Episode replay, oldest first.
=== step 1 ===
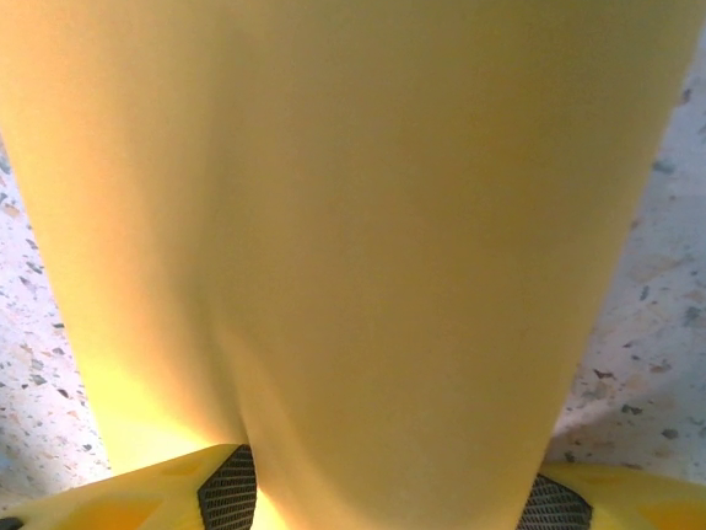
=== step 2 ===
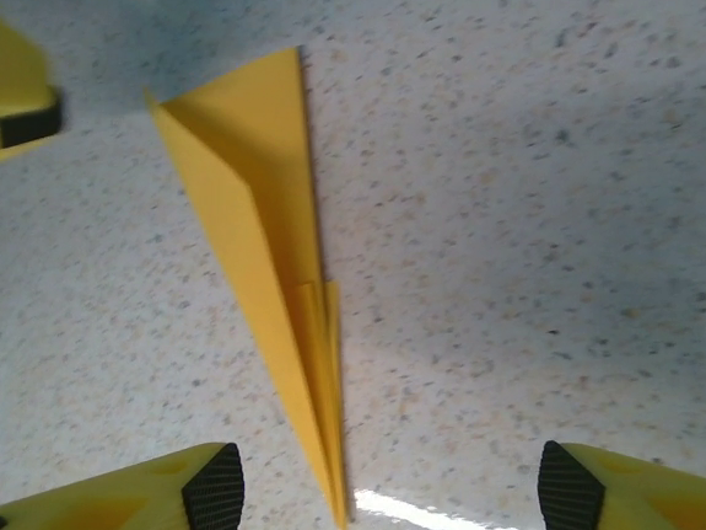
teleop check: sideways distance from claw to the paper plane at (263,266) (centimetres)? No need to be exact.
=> left: 5
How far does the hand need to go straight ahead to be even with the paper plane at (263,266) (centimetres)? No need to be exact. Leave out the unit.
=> 11
